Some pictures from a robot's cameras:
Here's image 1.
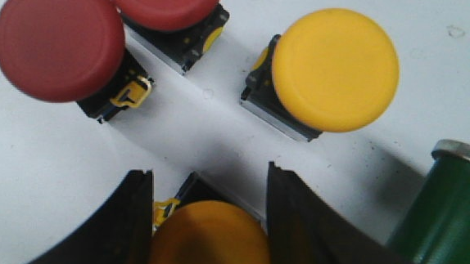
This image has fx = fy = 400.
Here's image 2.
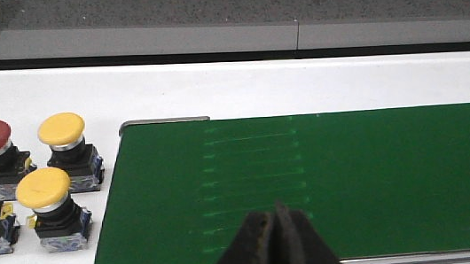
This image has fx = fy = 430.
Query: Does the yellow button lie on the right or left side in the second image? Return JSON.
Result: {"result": "left"}
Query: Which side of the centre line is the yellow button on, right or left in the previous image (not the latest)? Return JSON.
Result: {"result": "right"}
